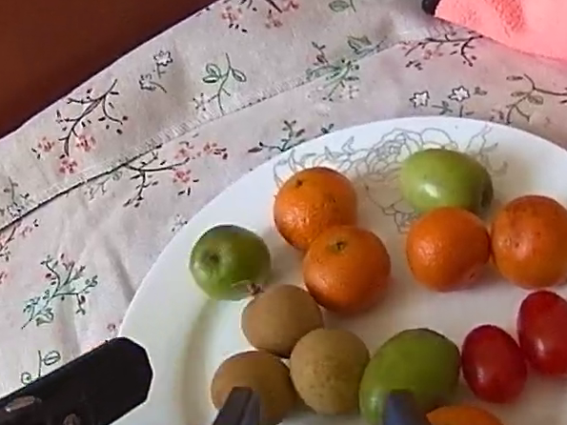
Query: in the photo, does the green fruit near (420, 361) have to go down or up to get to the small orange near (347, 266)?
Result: up
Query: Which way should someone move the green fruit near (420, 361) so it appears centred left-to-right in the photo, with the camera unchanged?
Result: left
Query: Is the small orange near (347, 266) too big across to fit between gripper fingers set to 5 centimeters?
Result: no
